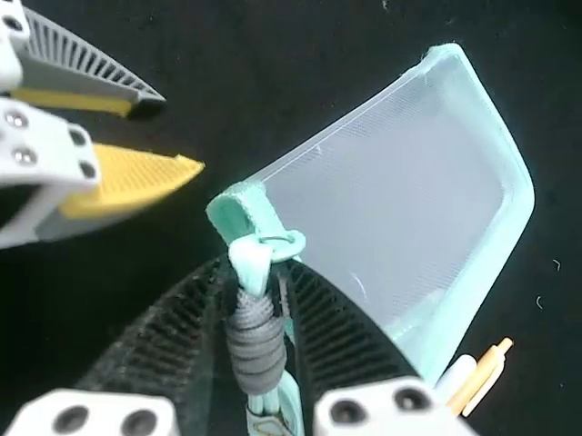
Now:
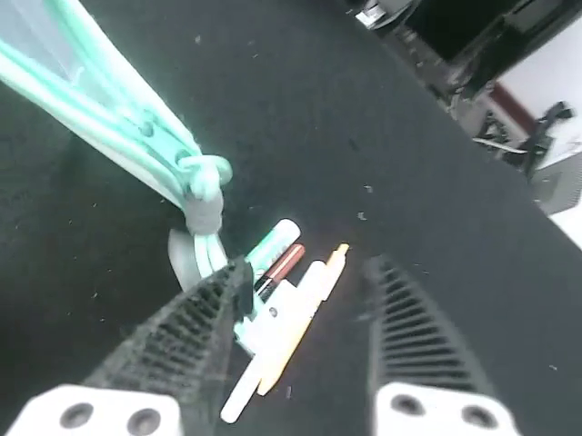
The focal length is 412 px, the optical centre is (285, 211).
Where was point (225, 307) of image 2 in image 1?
on the gripper
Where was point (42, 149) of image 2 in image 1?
[173, 120]
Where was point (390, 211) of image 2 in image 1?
[579, 309]
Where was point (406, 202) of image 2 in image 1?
out of view
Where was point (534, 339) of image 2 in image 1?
out of view
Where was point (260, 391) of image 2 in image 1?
out of view
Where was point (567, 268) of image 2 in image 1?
out of view
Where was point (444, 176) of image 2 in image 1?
out of view
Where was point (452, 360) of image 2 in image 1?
on the gripper
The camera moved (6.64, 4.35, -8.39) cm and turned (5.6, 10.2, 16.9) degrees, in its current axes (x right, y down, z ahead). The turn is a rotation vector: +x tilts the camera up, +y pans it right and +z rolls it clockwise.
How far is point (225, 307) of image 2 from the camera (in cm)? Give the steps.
In image 1: it moves with the camera, so can't triangulate
Depth by eye ~ 10.4 cm
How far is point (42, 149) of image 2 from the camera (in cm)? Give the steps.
In image 1: (173, 120)
Lens distortion: small
Corrected for the turn = (173, 120) rotated by (-5.6, -10.2, -16.9) degrees = (75, 206)
Parallax in y = 206 - 149 = 57 px
Pixels from centre = 206 - 211 = -5 px
Depth = (focal length * move down - pixels from centre * move ahead) / parallax = (412 * 4.35 - (-5) * (-8.39)) / 57 = (1792.2 - 41.95) / 57 = 1750.25 / 57 = 30.7 cm
